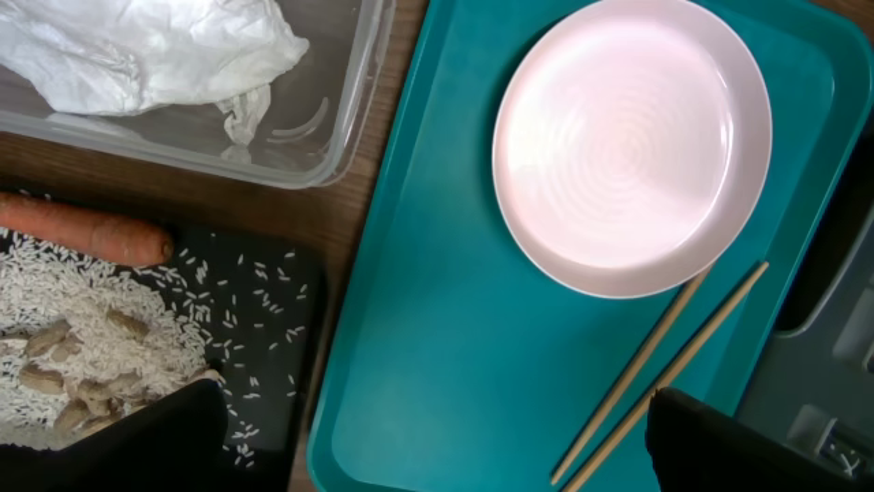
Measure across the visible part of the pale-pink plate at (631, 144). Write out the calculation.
Physical span ≈ 18.4 cm
Edge pixels: (493, 149), (770, 149)
Apparent span = 770 - 493 = 277 px
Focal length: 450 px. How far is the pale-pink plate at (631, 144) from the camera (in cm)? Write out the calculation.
Depth = focal length * physical span / apparent span = 450 * 18.4 / 277 = 29.9 cm
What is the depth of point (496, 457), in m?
0.332
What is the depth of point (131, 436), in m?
0.068
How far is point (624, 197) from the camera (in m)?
0.299
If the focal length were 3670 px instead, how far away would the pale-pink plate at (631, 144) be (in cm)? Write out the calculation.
Depth = focal length * physical span / apparent span = 3670 * 18.4 / 277 = 243.8 cm
